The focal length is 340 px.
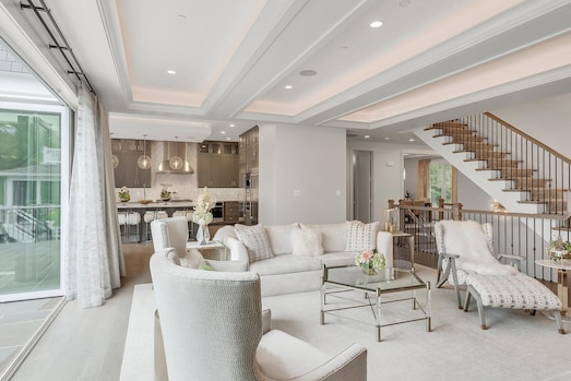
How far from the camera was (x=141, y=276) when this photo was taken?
198 inches

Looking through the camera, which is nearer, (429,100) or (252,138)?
(429,100)

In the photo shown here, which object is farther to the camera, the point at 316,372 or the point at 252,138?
the point at 252,138

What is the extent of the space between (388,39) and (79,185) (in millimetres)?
3815

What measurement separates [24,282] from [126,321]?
1.70m

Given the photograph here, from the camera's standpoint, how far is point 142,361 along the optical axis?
102 inches

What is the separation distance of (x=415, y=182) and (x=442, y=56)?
10.8 meters

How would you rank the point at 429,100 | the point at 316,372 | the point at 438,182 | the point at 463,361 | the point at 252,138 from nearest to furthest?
the point at 316,372
the point at 463,361
the point at 429,100
the point at 252,138
the point at 438,182

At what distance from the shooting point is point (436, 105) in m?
5.37

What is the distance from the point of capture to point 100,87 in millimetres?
4132

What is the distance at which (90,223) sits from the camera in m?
3.84

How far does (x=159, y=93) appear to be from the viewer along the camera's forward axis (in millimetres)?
5376

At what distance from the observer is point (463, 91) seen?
196 inches

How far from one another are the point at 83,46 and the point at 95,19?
0.59 metres

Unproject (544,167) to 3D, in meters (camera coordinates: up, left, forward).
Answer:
(0.47, -5.23, 6.84)

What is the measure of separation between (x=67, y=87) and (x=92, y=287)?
7.18 ft

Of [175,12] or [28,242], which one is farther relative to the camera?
[28,242]

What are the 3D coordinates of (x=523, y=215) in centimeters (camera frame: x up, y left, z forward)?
(-38, -367, 522)

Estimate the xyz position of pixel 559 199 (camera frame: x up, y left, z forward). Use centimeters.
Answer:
(-16, -502, 621)

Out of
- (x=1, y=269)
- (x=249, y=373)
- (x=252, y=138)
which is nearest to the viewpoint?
(x=249, y=373)

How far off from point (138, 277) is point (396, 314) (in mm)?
3641

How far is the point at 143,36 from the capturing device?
347 centimetres

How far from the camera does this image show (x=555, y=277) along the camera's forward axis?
5.23 meters
